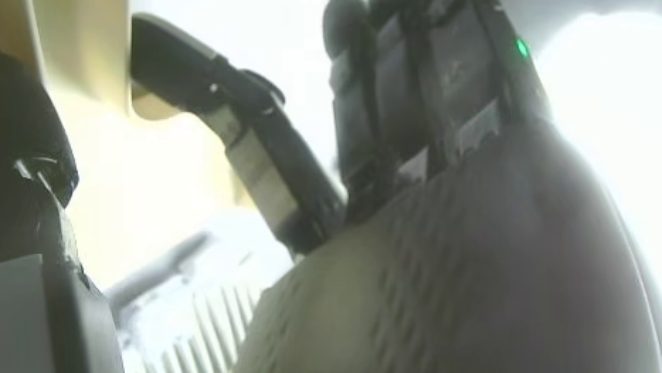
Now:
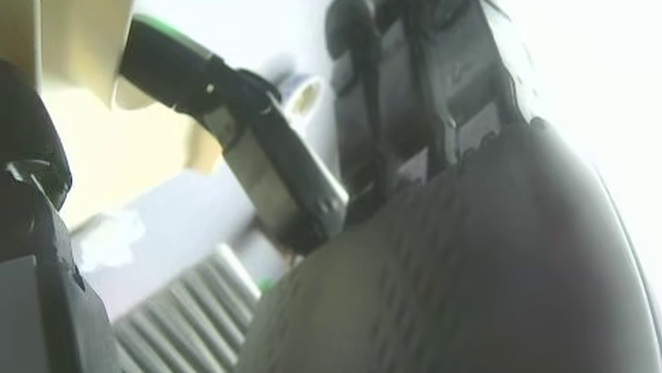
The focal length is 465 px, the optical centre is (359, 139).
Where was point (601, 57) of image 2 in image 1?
[634, 139]
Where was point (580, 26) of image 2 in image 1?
[614, 111]
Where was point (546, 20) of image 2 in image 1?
[584, 105]
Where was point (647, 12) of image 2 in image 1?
out of view
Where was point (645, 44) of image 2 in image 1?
out of view
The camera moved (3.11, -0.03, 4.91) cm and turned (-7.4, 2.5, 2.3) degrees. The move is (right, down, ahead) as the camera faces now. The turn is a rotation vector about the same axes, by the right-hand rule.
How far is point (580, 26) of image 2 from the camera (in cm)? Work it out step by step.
In image 1: (614, 111)
Lens distortion: small
Corrected for the turn = (614, 111) rotated by (7.4, -2.5, -2.3) degrees = (590, 41)
Parallax in y = 41 - 26 = 15 px
Pixels from centre = 41 - 139 = -98 px
Depth = (focal length * move down - pixels from centre * move ahead) / parallax = (465 * (-0.03) - (-98) * 4.91) / 15 = (-13.95 - (-481.18)) / 15 = 467.23 / 15 = 31.1 cm
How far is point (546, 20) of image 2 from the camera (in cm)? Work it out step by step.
In image 1: (584, 105)
Lens distortion: small
Corrected for the turn = (584, 105) rotated by (7.4, -2.5, -2.3) degrees = (561, 36)
Parallax in y = 36 - 20 = 16 px
Pixels from centre = 36 - 139 = -103 px
Depth = (focal length * move down - pixels from centre * move ahead) / parallax = (465 * (-0.03) - (-103) * 4.91) / 16 = (-13.95 - (-505.73)) / 16 = 491.78 / 16 = 30.7 cm
